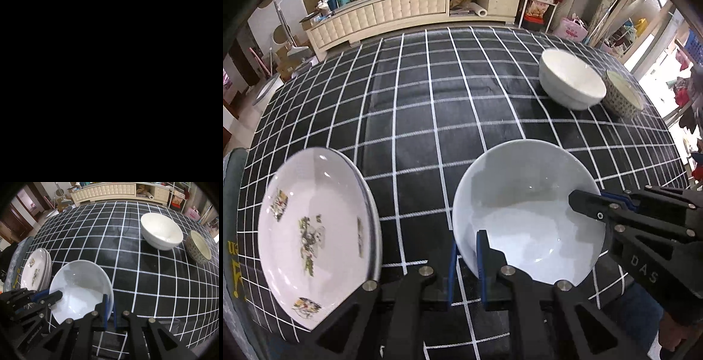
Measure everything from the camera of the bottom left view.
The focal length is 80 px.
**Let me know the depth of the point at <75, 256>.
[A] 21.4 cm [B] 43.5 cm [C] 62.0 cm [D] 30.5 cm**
A

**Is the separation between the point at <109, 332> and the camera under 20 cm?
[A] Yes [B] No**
A

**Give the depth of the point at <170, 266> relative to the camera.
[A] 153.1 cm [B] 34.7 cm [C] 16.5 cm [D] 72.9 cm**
C

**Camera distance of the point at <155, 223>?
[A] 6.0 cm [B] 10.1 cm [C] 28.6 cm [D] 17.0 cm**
D

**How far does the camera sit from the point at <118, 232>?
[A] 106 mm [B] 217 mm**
B

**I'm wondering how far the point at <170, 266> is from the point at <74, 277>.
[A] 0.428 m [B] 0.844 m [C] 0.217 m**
C

